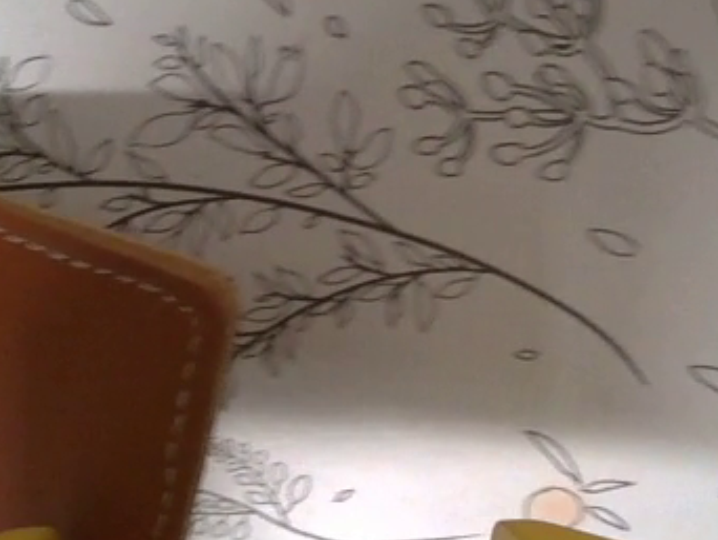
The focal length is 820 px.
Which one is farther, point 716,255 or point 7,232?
point 716,255

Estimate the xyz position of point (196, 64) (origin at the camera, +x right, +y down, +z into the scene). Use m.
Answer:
(-0.022, -0.027, 0.106)

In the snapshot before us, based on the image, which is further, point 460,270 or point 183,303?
point 460,270

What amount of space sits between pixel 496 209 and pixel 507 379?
0.083ft

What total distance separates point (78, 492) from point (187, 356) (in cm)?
2.4

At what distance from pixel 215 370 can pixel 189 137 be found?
32 millimetres

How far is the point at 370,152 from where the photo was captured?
111 mm

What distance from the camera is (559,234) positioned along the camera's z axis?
0.382 feet

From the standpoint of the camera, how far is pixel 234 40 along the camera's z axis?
106 millimetres

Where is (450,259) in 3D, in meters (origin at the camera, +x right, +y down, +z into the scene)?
(0.012, -0.002, 0.116)

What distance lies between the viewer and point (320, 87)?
108mm

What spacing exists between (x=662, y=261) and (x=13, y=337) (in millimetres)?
88

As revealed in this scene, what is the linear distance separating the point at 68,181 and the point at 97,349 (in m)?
0.026

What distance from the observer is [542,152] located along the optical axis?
4.45 inches

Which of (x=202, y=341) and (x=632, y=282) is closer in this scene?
(x=202, y=341)

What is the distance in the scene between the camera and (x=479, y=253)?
0.116 meters

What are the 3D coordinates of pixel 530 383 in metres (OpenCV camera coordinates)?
(0.024, 0.016, 0.122)

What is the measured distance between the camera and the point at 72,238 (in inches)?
3.78

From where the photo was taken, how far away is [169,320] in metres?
0.096

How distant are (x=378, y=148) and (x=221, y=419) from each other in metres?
0.046

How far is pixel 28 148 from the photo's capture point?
0.352ft
